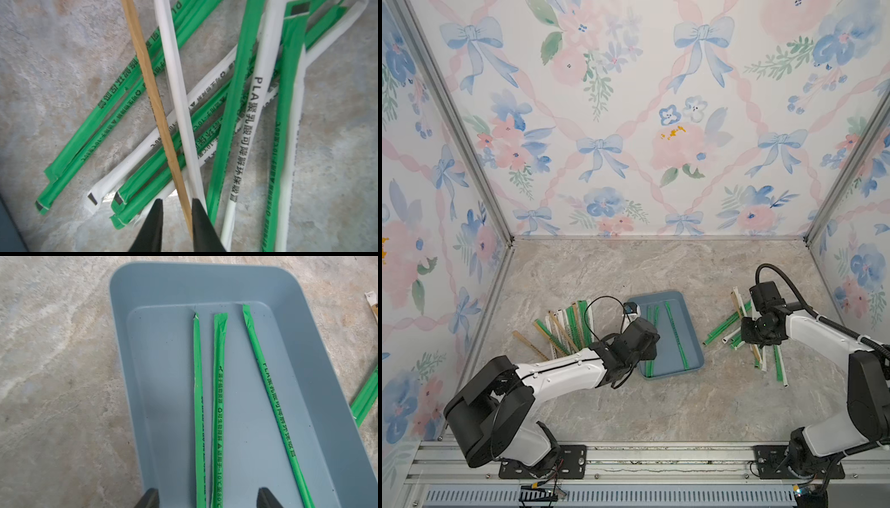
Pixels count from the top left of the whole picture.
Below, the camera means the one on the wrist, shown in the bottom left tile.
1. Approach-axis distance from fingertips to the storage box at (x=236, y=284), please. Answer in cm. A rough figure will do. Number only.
15
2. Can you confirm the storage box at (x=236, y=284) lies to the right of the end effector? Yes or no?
yes
